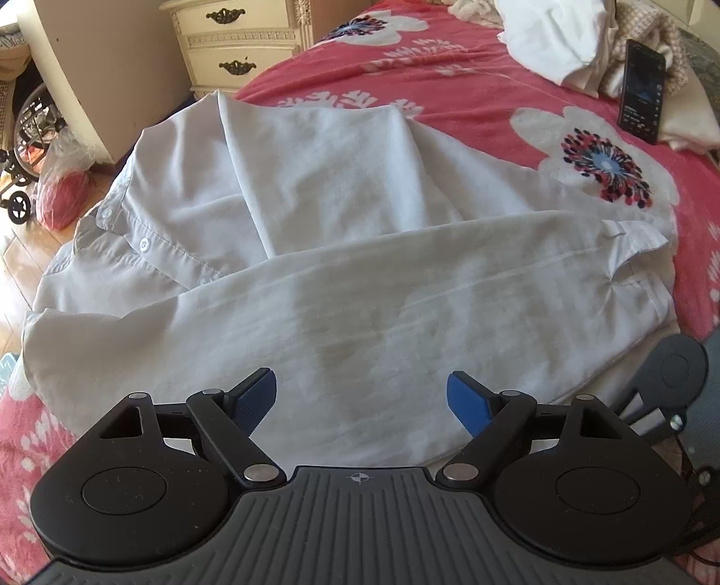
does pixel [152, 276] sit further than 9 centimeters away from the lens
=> yes
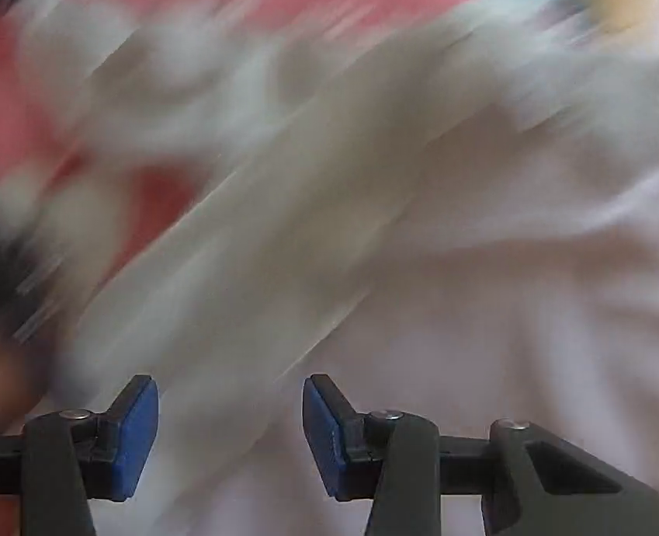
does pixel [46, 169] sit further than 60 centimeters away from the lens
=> no
